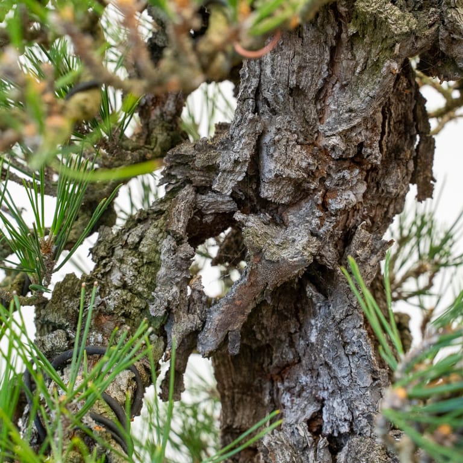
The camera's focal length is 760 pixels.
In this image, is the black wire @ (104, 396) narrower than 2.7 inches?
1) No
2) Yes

2

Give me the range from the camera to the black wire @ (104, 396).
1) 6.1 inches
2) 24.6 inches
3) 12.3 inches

3

